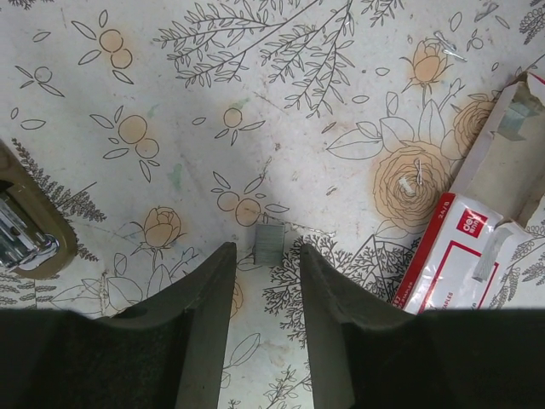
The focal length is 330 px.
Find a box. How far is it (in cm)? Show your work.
Pixel: (473, 234)
Endpoints: (453, 183), (525, 225)
Size in pixels = sqrt((525 - 453)^2 + (225 - 183)^2) = 83 px
Real size: about 3.8 cm
Distance from the camera = focal length * real size / size in pixels = 330 * 3.8 / 83 = 15.1 cm
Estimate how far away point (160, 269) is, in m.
0.15
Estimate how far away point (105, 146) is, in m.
0.14
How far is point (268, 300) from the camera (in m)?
0.16
